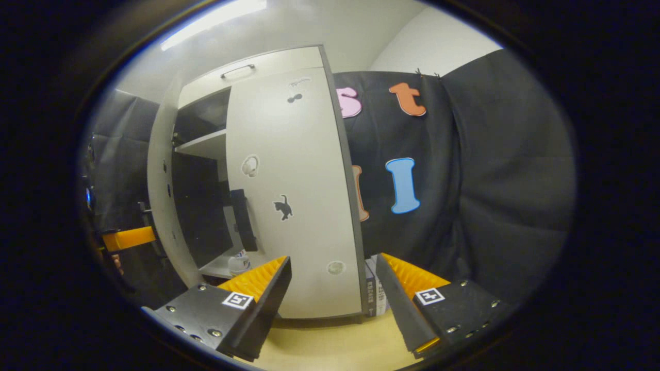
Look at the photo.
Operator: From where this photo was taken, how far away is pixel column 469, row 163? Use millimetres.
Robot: Approximately 592 mm
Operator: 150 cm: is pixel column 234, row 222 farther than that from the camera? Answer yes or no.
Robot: No
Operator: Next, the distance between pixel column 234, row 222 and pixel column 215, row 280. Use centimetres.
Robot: Approximately 32.4 cm
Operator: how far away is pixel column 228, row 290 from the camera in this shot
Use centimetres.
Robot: Approximately 6.8 cm
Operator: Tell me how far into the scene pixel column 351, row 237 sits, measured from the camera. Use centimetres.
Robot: Approximately 34.6 cm
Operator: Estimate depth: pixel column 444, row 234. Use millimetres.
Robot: Approximately 728 mm
